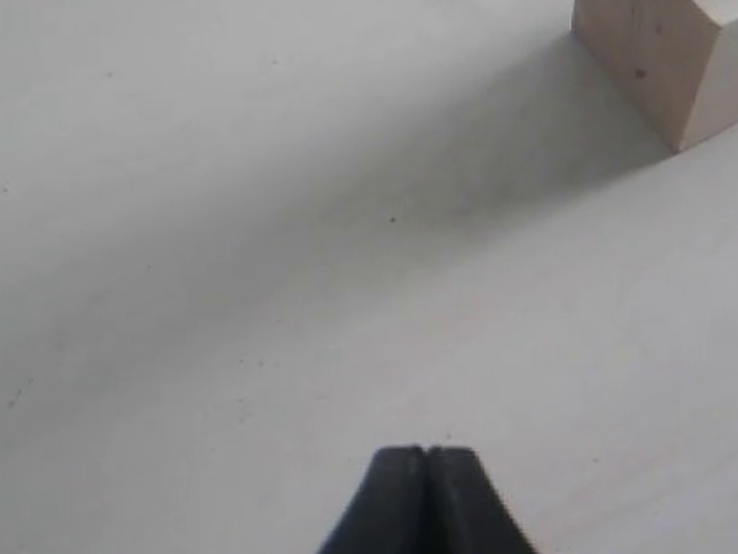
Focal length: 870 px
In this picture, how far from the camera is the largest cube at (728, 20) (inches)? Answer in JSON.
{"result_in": 11.1}

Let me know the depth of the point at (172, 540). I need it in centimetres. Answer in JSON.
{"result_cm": 32.2}

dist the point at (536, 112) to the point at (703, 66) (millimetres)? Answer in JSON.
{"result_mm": 84}

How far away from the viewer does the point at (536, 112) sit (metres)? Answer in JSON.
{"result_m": 0.371}

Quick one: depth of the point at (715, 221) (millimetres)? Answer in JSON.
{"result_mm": 338}

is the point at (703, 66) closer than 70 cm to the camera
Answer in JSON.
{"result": true}

